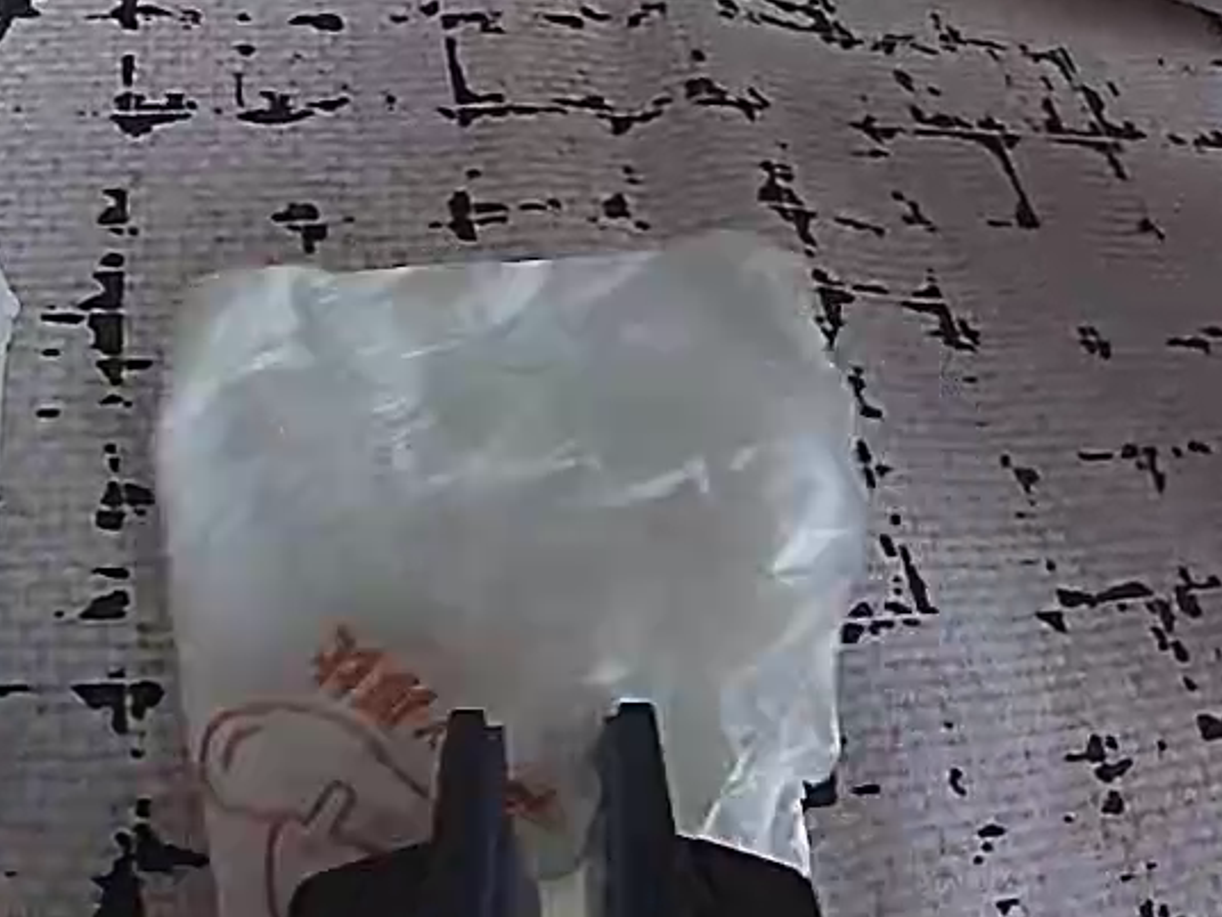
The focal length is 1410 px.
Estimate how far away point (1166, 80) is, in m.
0.23
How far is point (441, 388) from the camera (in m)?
0.14
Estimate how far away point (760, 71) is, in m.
0.20
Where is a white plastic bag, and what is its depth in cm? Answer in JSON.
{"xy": [532, 496], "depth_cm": 13.9}
